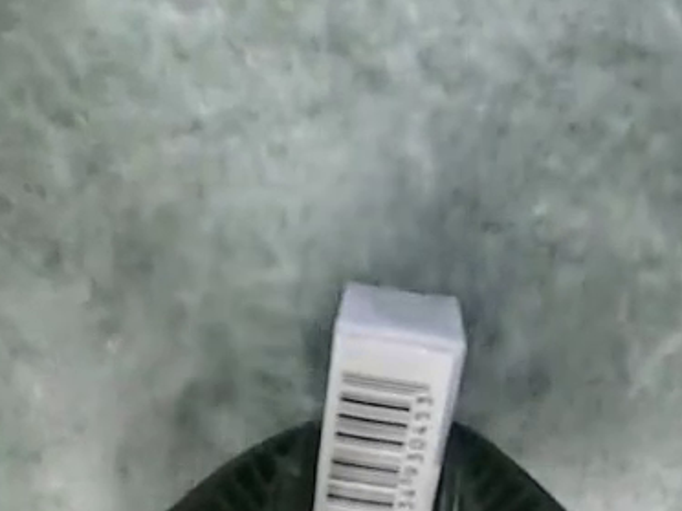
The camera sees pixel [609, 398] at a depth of 11.5 cm.
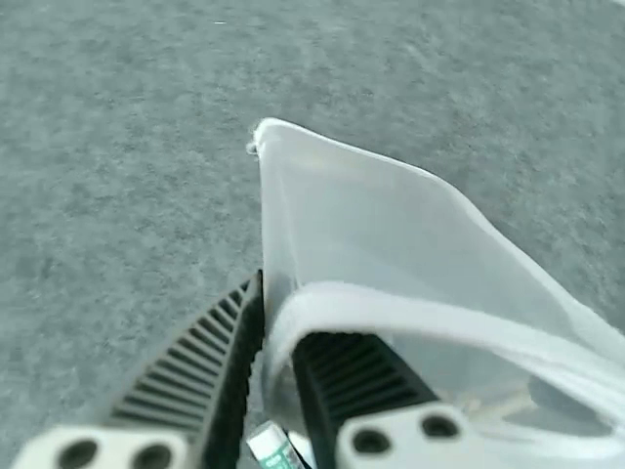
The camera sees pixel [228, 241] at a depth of 26.2 cm.
